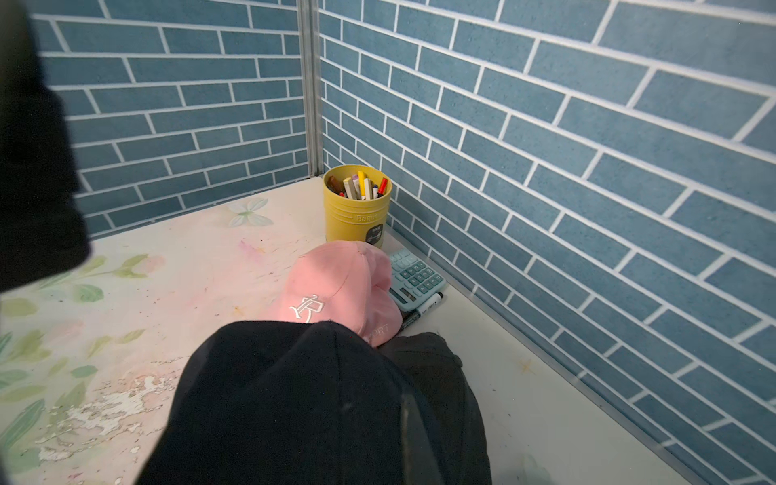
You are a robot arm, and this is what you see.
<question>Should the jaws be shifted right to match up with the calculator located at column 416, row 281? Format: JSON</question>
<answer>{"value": true}</answer>
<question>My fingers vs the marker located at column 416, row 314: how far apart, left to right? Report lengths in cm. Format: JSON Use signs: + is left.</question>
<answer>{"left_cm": -4}</answer>
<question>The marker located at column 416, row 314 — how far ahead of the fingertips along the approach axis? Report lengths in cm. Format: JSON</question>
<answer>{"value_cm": 31}</answer>
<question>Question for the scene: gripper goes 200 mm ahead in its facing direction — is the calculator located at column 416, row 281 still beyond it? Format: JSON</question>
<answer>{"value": true}</answer>
